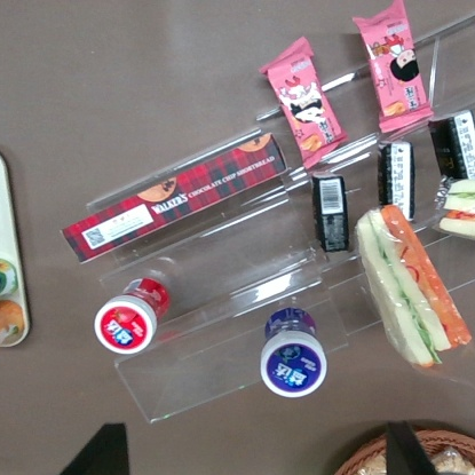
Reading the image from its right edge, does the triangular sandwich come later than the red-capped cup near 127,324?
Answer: no
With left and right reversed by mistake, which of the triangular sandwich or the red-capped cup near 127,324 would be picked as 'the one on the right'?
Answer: the red-capped cup
